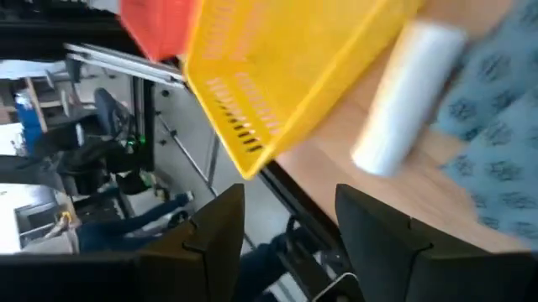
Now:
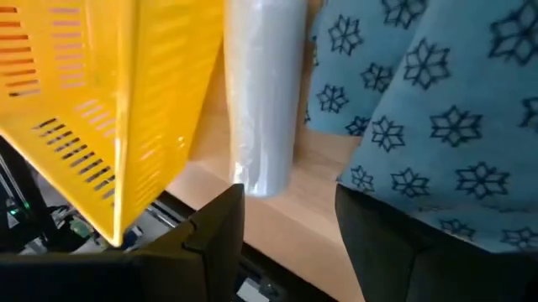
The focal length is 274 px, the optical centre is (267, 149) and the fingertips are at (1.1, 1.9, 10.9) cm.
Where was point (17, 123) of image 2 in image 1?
[197, 75]
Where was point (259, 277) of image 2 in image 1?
[330, 248]
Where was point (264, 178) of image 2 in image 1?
[382, 159]
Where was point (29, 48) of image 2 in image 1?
[228, 19]
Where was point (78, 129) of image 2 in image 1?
[233, 91]
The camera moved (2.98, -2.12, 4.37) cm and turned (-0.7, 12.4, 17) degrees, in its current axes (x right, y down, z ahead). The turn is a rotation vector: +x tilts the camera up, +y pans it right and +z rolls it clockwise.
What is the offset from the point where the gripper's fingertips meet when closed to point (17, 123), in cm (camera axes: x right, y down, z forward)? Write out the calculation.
Match in image 1: (197, 75)
Lens distortion: small
With the camera's turn undone = (197, 75) rotated by (0.7, -12.4, -17) degrees = (108, 100)
Shift in x = 108 - 17 = 91 px
Pixels from centre = 108 - 267 = -159 px
Depth = (focal length * move right - pixels from centre * move ahead) / shift = (274 * 2.98 - (-159) * 4.37) / 91 = (816.52 - (-694.83)) / 91 = 1511.35 / 91 = 16.6 cm
Right of the camera: about -15.4 cm
Down from the camera: about -1.6 cm
Offset = (right, down, depth) - fingertips = (-15.4, -1.6, 16.6) - (1.1, 1.9, 10.9) = (-16.5, -3.5, 5.7) cm
Is that point where the fingertips would close? no
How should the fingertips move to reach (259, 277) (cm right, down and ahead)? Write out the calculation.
Match in image 1: (330, 248)
Lens distortion: small
With the camera's turn undone = (330, 248) rotated by (0.7, -12.4, -17) degrees = (295, 228)
Shift in y = 228 - 277 = -49 px
Pixels from centre = 228 - 149 = 79 px
Depth = (focal length * move down - pixels from centre * move ahead) / shift = (274 * (-2.12) - 79 * 4.37) / (-49) = (-580.88 - 345.23) / (-49) = -926.11 / (-49) = 18.9 cm
Right of the camera = (x - centre x) * depth / focal length = (259 - 267) * 18.9 / 274 = -0.6 cm
Down from the camera = (y - centre y) * depth / focal length = (277 - 149) * 18.9 / 274 = 8.8 cm
Offset = (right, down, depth) - fingertips = (-0.6, 8.8, 18.9) - (1.1, 1.9, 10.9) = (-1.7, 6.9, 8.0) cm
Is that point where the fingertips would close? no
